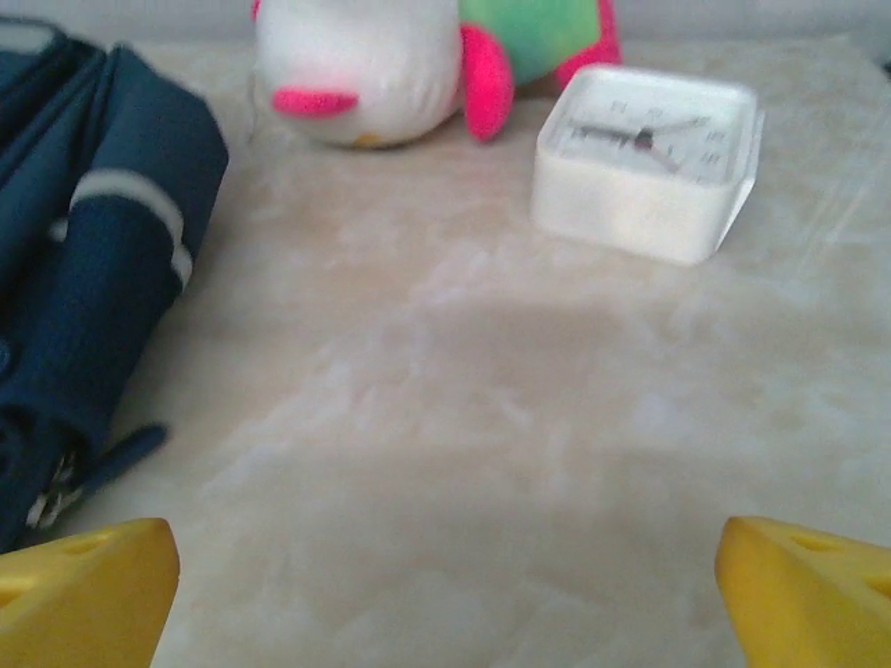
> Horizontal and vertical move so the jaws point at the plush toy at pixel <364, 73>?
Left: 3.7 cm; up: 7.4 cm.
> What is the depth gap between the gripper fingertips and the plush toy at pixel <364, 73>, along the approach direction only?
21.0 cm.
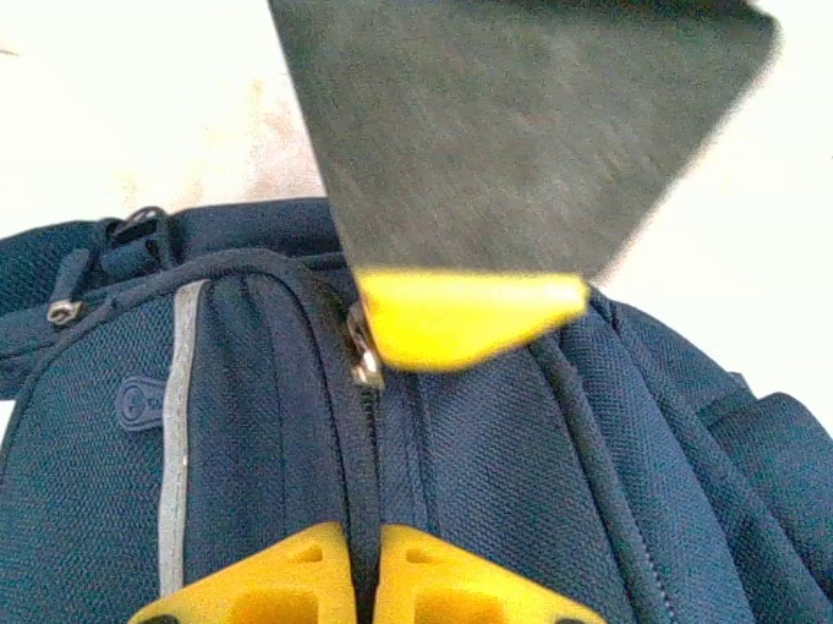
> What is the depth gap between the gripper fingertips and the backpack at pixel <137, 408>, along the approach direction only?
5.9 cm.
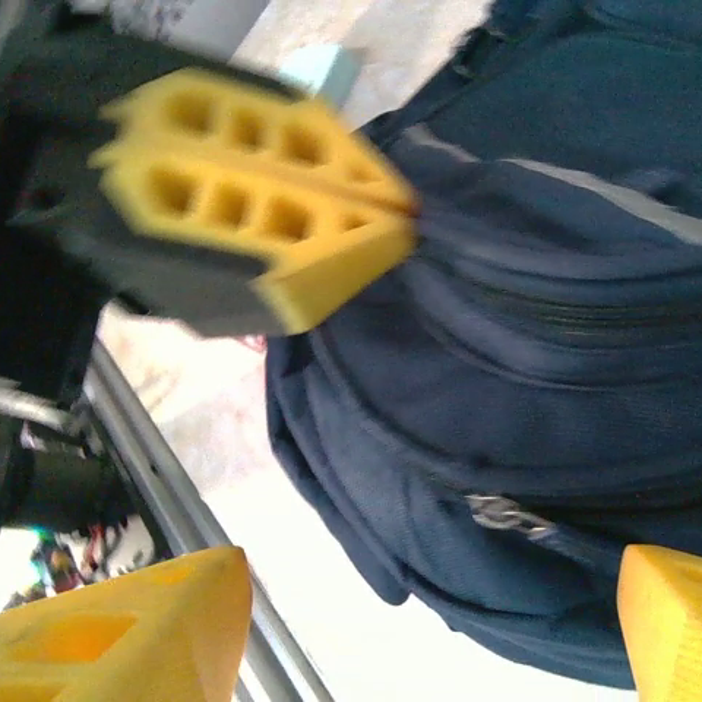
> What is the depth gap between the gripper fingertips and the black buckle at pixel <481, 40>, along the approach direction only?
30.6 cm.
